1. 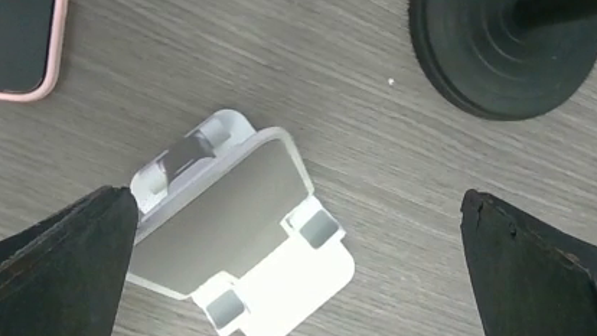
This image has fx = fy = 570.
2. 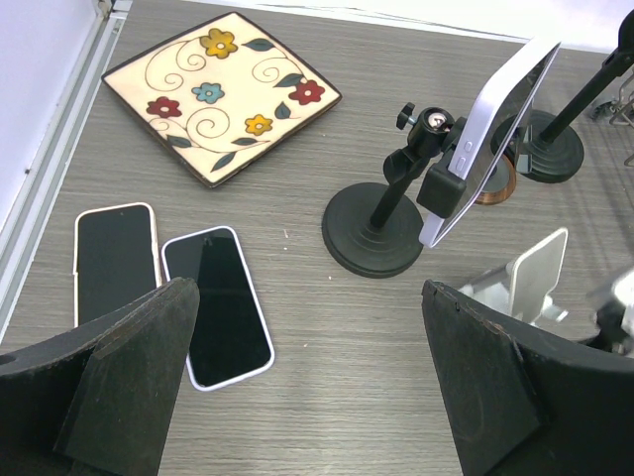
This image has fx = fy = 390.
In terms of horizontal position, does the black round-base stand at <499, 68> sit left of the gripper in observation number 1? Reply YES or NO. NO
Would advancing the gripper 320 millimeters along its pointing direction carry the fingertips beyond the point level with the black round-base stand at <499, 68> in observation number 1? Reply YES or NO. YES
